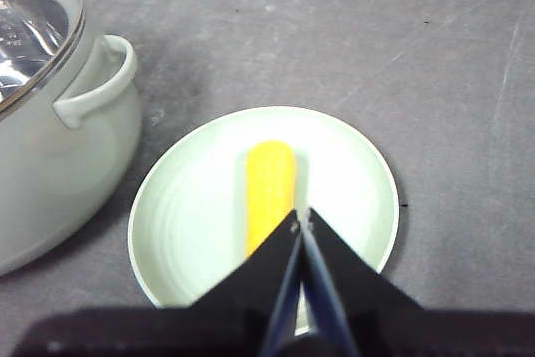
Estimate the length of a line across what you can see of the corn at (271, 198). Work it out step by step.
True span ~ 3.6 cm
Edge pixels: (246, 198), (294, 198)
Apparent span = 294 - 246 = 48 px
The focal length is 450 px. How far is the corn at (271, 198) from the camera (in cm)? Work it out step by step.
Distance = focal length * true span / apparent span = 450 * 3.6 / 48 = 33.8 cm
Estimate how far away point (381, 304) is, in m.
0.080
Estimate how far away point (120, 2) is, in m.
0.591
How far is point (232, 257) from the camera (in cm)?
33.6
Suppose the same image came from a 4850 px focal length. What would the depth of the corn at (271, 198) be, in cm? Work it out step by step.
Distance = focal length * true span / apparent span = 4850 * 3.6 / 48 = 363.8 cm
